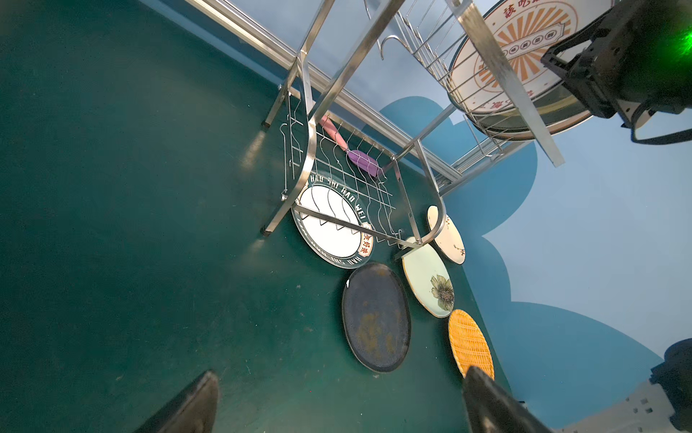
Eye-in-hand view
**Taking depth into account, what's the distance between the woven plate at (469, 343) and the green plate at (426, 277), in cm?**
18.5 centimeters

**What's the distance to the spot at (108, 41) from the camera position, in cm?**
34.6 centimeters

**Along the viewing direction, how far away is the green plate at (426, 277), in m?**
0.605 meters

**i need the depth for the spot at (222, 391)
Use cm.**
26.1 centimeters

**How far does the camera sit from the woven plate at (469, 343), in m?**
0.602 meters

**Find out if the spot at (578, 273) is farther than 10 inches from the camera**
yep

